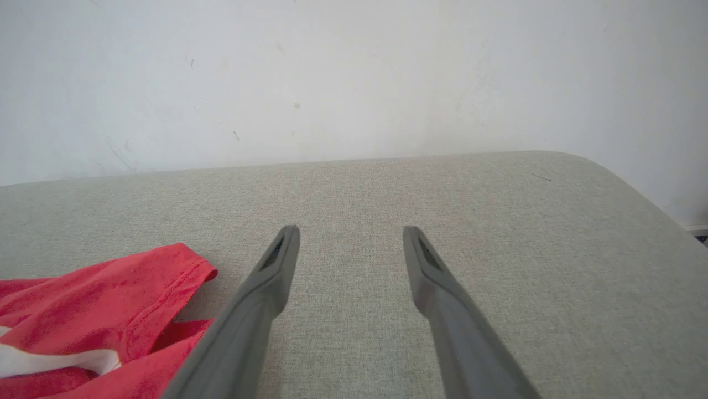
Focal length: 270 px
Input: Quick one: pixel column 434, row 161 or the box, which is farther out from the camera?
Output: I'd need a view that shows the box, and this one doesn't.
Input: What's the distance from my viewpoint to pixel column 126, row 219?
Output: 29.9 centimeters
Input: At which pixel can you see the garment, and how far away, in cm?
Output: column 99, row 316, 17.8 centimeters
